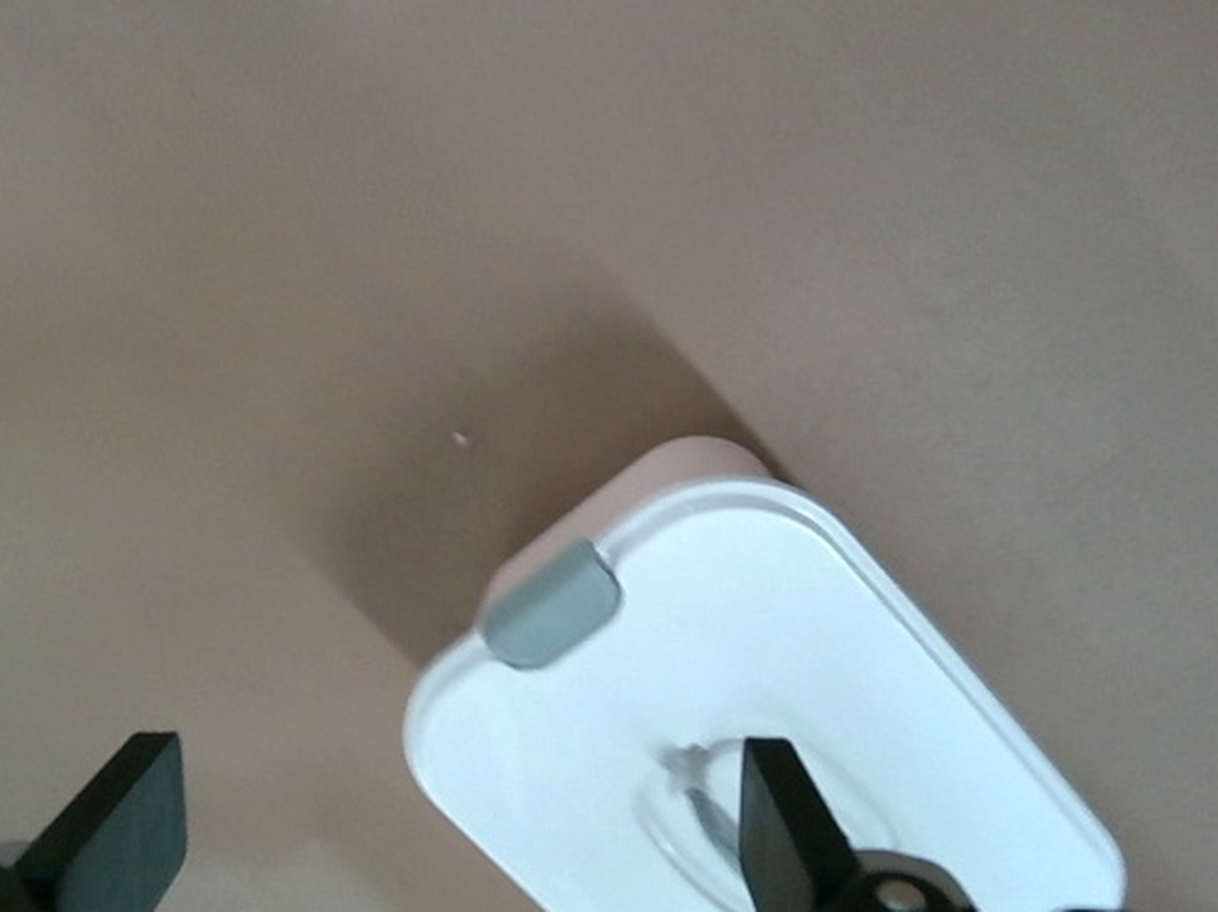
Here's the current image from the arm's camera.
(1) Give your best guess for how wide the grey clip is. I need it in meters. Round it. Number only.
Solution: 0.04
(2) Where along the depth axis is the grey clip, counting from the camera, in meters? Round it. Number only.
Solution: 0.41
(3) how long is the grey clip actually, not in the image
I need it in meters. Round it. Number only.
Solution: 0.07
